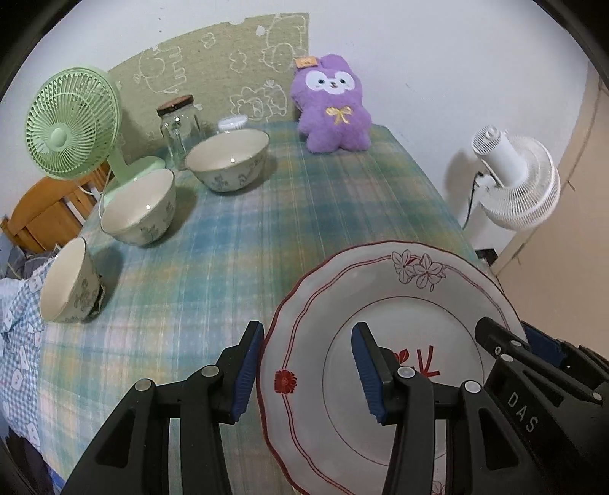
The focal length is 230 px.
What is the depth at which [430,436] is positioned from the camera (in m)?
0.046

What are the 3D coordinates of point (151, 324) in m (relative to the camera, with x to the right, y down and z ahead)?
(-0.175, 0.066, 0.215)

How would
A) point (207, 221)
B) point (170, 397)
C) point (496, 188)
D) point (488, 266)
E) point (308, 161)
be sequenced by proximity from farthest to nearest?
1. point (488, 266)
2. point (496, 188)
3. point (308, 161)
4. point (207, 221)
5. point (170, 397)

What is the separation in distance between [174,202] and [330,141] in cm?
26.9

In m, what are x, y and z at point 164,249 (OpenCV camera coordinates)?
(-0.194, -0.022, 0.275)

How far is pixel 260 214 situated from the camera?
0.299 m

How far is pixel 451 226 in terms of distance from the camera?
27.8 cm

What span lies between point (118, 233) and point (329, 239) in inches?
10.05

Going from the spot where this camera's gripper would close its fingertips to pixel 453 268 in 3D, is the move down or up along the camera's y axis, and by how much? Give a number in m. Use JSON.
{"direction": "up", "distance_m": 0.033}

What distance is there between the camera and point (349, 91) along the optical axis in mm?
327

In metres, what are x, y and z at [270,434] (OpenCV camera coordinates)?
(-0.016, 0.074, 0.083)

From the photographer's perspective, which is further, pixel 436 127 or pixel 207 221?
pixel 436 127

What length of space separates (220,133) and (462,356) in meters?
0.416

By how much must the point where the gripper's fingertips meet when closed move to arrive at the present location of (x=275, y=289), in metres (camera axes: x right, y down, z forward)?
(-0.032, -0.010, 0.106)

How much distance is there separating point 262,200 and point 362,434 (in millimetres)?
296

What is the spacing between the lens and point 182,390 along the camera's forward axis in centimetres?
6.9

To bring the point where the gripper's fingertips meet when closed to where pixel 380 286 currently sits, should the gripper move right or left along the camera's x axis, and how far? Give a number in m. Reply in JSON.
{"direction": "right", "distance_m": 0.049}

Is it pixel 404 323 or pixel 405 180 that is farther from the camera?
pixel 405 180

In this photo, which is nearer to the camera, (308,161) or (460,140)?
(308,161)

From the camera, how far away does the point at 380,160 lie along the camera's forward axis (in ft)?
1.209

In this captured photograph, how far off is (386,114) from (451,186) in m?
0.369

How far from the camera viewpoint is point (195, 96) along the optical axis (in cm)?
36.9

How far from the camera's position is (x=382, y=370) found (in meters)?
0.079

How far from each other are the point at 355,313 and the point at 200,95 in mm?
528

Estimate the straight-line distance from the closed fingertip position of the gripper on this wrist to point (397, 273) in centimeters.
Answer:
7.1

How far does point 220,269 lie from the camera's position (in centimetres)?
25.3

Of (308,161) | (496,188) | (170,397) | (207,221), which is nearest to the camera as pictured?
(170,397)
